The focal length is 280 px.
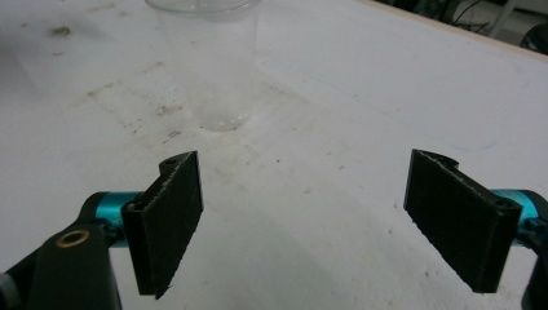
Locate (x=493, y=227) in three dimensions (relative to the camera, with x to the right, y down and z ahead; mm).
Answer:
(53, 18, 68)

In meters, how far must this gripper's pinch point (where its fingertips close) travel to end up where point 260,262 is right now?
0.068

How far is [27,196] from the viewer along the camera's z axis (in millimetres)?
176

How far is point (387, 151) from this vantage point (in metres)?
0.208

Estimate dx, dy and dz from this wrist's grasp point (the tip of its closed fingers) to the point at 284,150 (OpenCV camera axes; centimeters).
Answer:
(0.0, -1.0, 9.5)

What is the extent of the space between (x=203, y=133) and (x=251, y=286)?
4.68 inches

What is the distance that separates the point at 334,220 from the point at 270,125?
0.091 meters

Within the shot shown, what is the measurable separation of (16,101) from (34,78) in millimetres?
35

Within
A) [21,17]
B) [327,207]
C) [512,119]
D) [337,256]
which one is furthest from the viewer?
[21,17]

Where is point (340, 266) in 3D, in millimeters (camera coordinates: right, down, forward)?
(36, 61, 152)

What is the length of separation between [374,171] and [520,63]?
0.790 ft

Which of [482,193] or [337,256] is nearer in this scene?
[482,193]

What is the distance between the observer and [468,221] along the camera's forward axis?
0.247ft

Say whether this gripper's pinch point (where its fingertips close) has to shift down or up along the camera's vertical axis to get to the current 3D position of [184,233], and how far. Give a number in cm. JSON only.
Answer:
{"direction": "down", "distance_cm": 1.8}

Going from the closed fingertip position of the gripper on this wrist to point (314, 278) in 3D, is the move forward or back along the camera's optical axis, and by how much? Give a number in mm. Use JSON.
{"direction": "forward", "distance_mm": 35}

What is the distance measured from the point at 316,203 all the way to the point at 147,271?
12.4cm

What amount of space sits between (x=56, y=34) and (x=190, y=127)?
0.238 meters

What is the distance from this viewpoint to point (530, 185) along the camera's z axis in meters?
0.191

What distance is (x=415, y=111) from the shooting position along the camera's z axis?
0.787 ft

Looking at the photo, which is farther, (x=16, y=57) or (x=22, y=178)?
(x=16, y=57)

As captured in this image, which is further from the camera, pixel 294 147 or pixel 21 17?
pixel 21 17

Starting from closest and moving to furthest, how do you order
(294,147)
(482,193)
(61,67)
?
(482,193), (294,147), (61,67)

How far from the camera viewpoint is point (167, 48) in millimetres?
302

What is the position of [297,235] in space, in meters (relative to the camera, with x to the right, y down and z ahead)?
(0.014, 0.047, 0.163)

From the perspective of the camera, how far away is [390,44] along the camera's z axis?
0.319 meters

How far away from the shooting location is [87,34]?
1.050ft

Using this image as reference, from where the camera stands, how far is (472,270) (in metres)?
0.074
